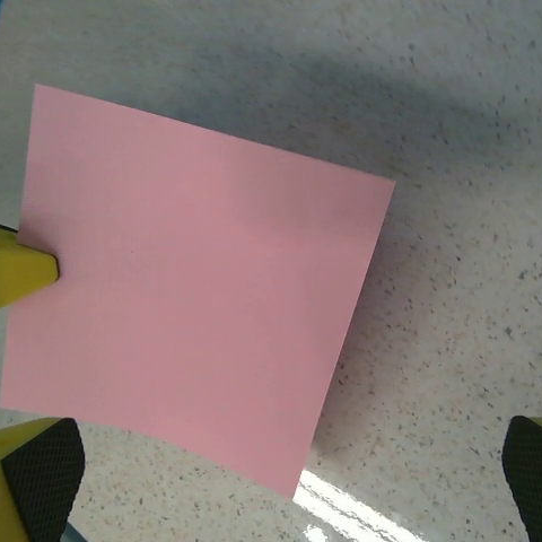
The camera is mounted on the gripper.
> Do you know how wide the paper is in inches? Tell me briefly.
I'd estimate 6.4 inches.
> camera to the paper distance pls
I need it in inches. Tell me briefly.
Close to 9.0 inches.
